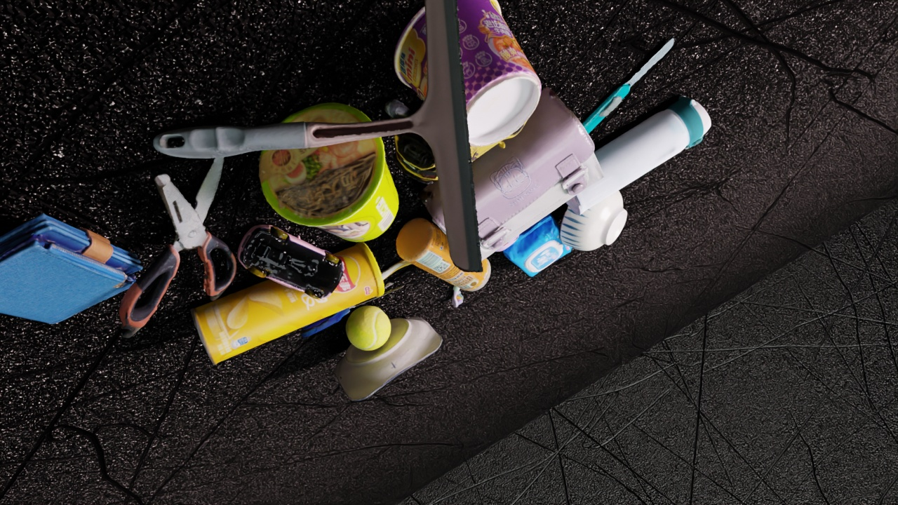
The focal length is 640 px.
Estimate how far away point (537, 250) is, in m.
1.007
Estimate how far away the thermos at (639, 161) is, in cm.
91.1
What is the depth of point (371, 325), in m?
0.908
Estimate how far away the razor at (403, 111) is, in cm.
66.1
